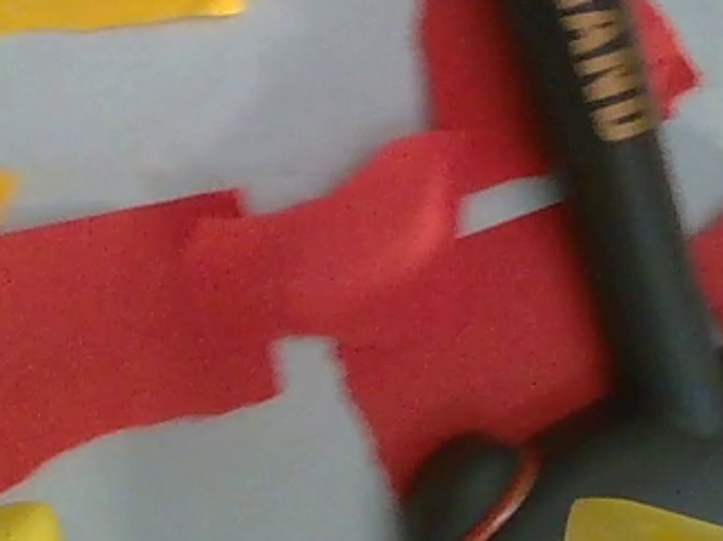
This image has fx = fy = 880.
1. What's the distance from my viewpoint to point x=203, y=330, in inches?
6 inches
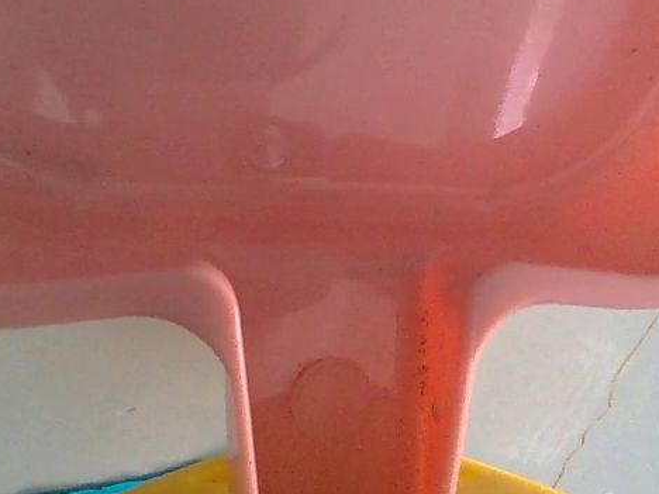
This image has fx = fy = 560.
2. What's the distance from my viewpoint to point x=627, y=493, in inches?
7 inches
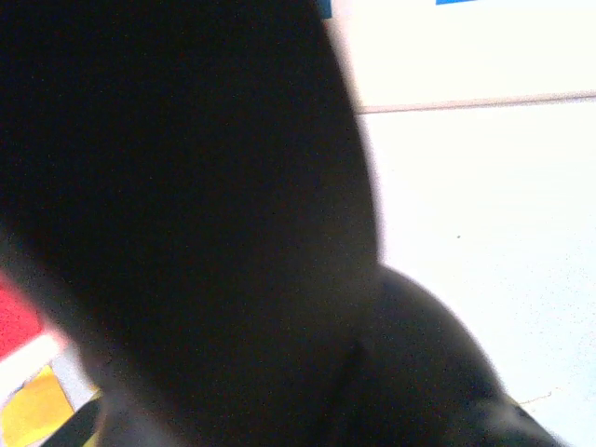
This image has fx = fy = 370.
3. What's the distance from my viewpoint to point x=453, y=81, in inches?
20 inches
